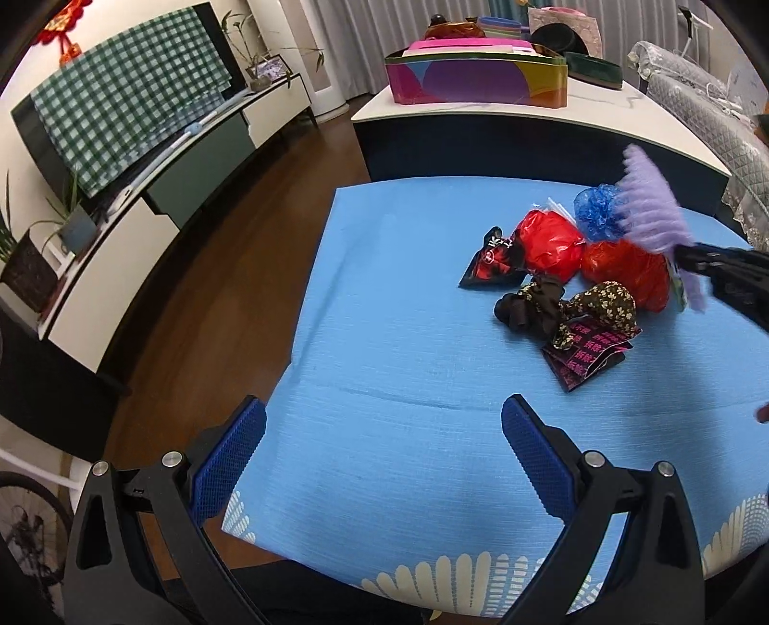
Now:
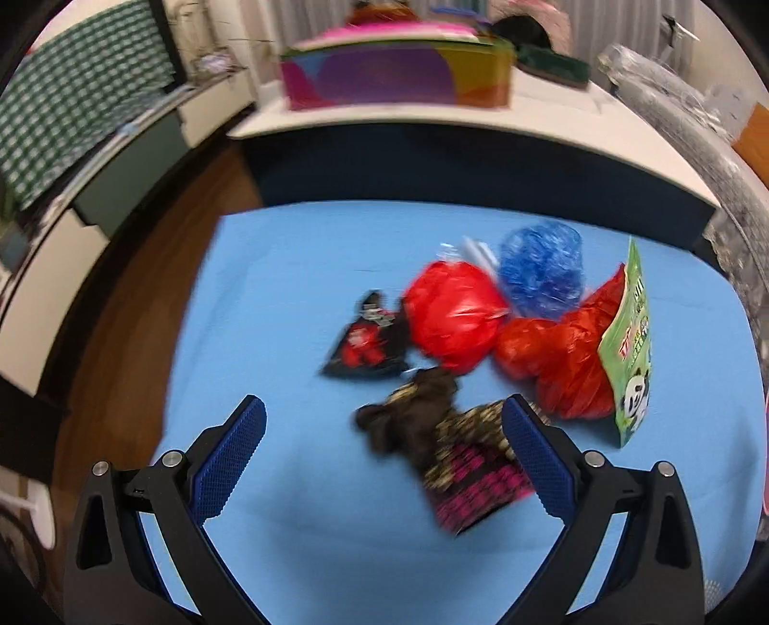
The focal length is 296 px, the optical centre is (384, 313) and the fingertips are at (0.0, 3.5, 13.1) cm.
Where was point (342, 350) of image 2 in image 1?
[478, 267]
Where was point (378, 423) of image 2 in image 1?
[517, 304]
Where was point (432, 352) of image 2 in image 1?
[540, 266]
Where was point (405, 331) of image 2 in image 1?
[521, 252]
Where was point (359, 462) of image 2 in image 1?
[498, 345]
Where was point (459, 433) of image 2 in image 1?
[572, 308]
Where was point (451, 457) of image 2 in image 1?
[568, 328]
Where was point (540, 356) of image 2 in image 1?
[614, 266]
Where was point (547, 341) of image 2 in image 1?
[617, 254]
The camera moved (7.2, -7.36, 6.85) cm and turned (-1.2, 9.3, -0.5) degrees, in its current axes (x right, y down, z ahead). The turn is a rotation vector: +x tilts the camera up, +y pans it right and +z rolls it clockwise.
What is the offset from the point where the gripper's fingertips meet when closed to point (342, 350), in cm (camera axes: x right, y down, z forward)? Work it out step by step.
In image 1: (478, 267)
Lens distortion: small
Without the rotation = (478, 267) rotated by (1.2, -9.3, 0.5) degrees = (428, 263)
Parallax in y = 263 − 350 = -87 px
Pixels from centre = 263 − 313 = -50 px
Depth = (focal length × move down − pixels from centre × move ahead) / parallax = (296 × (-7.36) − (-50) × 6.85) / (-87) = (-2178.56 − (-342.5)) / (-87) = -1836.06 / (-87) = 21.1 cm
Right of the camera = (x − centre x) × depth / focal length = (342 − 384) × 21.1 / 296 = -3.0 cm
Down from the camera = (y − centre y) × depth / focal length = (350 − 313) × 21.1 / 296 = 2.6 cm
Offset = (right, down, depth) − fingertips = (-3.0, 2.6, 21.1) − (0.0, 3.5, 13.1) = (-3.0, -0.9, 8.0) cm
Would the fingertips close on that exact spot? no
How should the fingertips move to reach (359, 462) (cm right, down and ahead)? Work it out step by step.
In image 1: (498, 345)
Lens distortion: too large to triangulate
Depth ≈ 17.4 cm
Right of the camera ≈ -1.7 cm
Down from the camera ≈ 9.6 cm
Offset = (right, down, depth) − fingertips = (-1.7, 9.6, 17.4) − (0.0, 3.5, 13.1) = (-1.7, 6.1, 4.3) cm
Would the fingertips close on that exact spot? no
